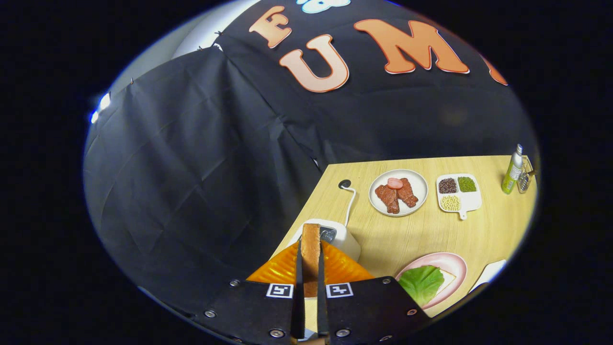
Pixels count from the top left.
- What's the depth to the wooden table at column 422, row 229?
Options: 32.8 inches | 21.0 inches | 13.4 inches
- 13.4 inches
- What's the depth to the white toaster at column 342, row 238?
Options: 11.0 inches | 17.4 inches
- 11.0 inches
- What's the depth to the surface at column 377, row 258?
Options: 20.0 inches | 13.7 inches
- 13.7 inches
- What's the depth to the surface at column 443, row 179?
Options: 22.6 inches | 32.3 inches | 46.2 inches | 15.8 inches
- 15.8 inches
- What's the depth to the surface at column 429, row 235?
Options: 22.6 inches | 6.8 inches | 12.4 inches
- 12.4 inches
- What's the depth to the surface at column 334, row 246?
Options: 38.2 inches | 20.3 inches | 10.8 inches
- 10.8 inches
